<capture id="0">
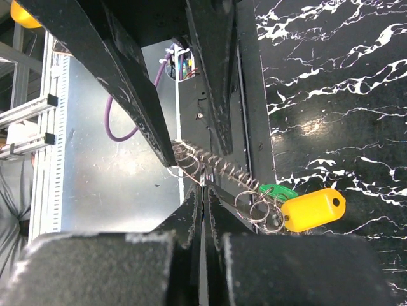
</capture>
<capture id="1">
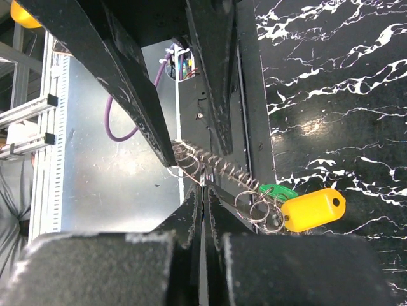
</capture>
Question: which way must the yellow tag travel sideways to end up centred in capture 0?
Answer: Left

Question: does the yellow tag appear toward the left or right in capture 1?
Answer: Right

